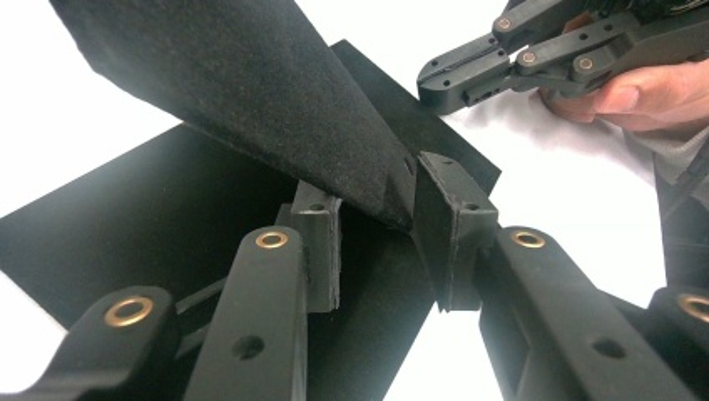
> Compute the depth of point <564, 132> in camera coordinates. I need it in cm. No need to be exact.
24 centimetres.
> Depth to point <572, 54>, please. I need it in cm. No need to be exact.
16 centimetres.
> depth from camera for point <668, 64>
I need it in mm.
159 millimetres.
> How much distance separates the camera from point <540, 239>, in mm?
70 millimetres.
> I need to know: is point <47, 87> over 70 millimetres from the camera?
Yes.
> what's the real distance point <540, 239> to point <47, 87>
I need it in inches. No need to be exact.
6 inches.
